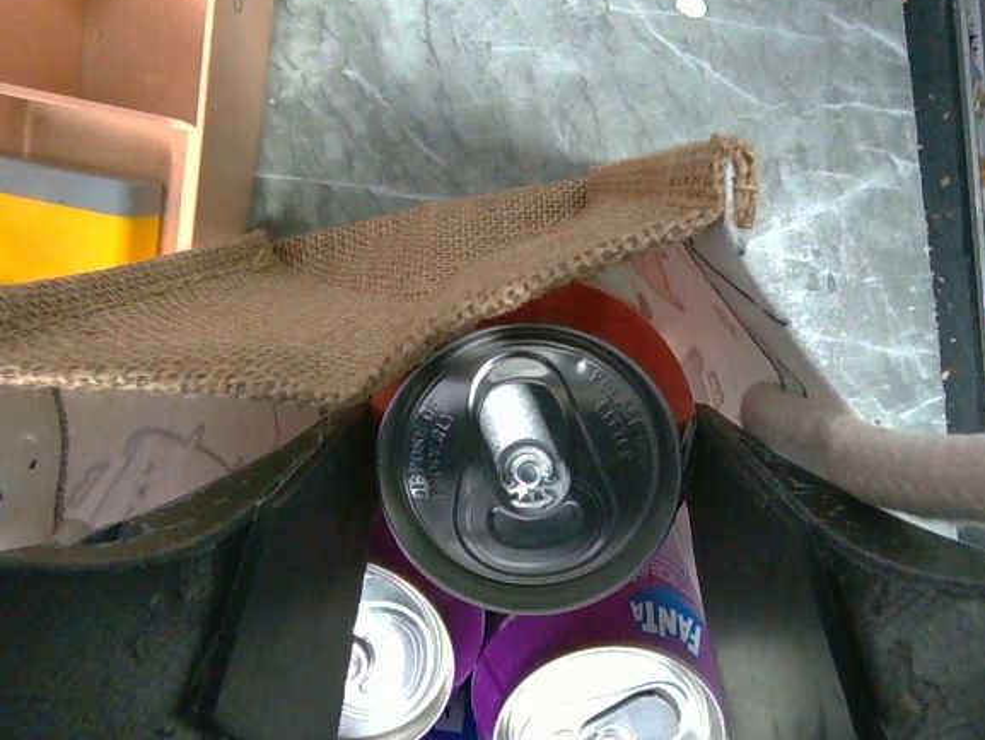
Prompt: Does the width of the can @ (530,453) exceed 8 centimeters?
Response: Nope.

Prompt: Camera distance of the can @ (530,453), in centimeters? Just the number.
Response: 11.5

